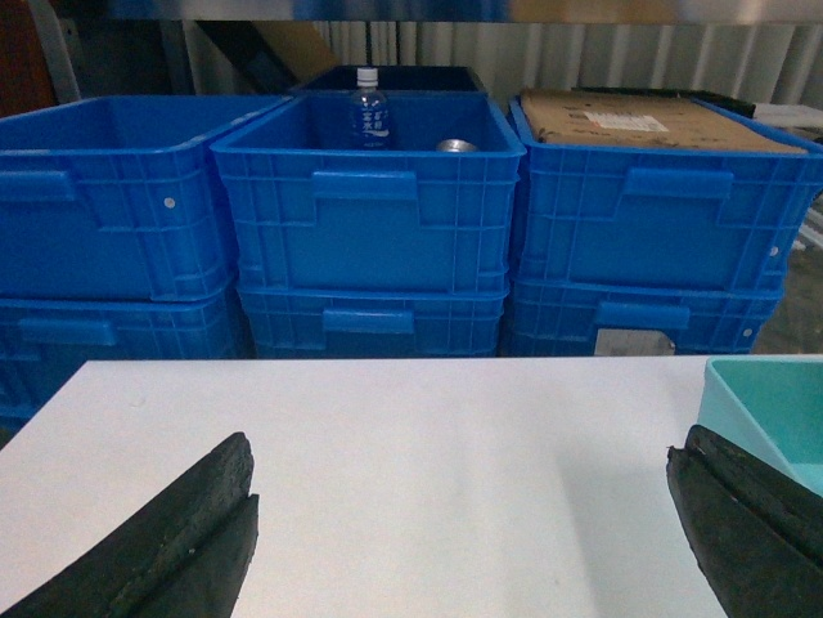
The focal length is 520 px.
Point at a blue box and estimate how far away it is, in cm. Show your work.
Location: (409, 219)
Opposite edges: (229, 193), (512, 193)
Span in pixels = 512 - 229 = 283 px
True span ≈ 29.1 cm
Distance from the camera = focal length * true span / span in pixels = 520 * 29.1 / 283 = 53.5 cm
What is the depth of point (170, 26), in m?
1.03
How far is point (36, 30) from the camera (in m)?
0.83
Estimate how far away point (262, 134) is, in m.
0.63
